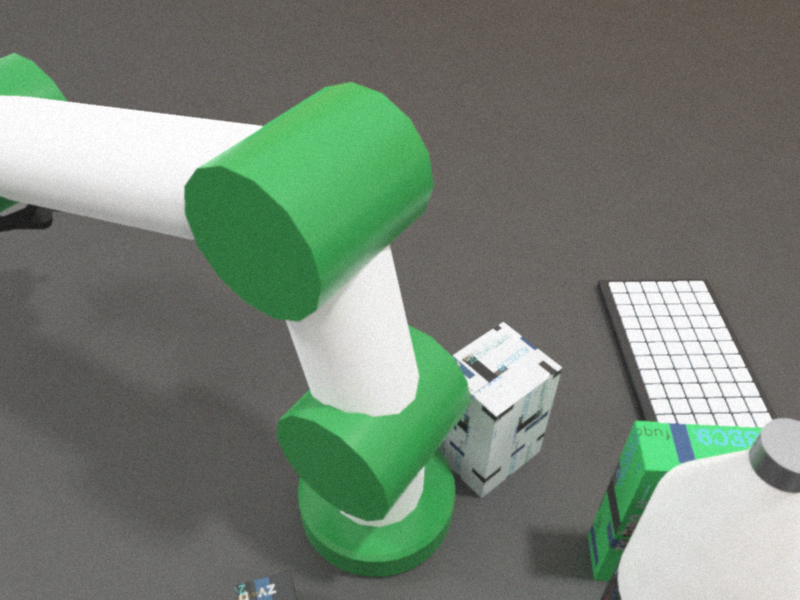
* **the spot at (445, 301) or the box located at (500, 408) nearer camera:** the box located at (500, 408)
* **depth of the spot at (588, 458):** 0.681 m
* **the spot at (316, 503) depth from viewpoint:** 0.604 m
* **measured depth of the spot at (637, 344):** 0.764 m
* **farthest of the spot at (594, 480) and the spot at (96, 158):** the spot at (594, 480)
